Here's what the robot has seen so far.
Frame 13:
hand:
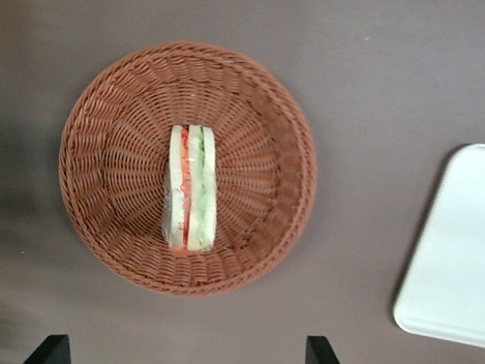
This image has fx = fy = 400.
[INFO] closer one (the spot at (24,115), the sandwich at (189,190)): The sandwich at (189,190)
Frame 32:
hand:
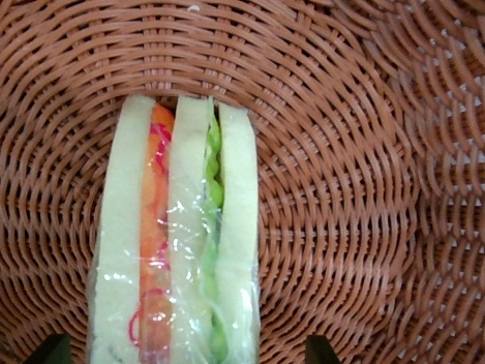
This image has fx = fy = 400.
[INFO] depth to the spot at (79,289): 18.3 centimeters
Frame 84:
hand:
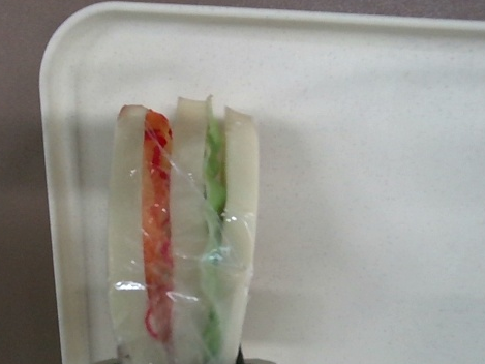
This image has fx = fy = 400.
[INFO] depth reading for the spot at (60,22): 17.4 centimeters
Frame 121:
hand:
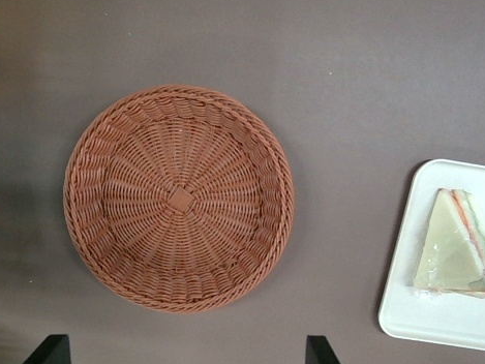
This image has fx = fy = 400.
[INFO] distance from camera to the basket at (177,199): 54.7 centimeters
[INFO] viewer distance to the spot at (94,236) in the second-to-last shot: 19.1 centimeters
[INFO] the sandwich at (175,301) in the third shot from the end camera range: 11.4 centimeters
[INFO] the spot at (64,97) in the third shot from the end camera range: 16.5 centimeters
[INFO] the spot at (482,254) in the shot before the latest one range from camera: 18.5 centimeters
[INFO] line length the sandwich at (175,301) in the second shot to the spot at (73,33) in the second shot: 11.5 centimeters
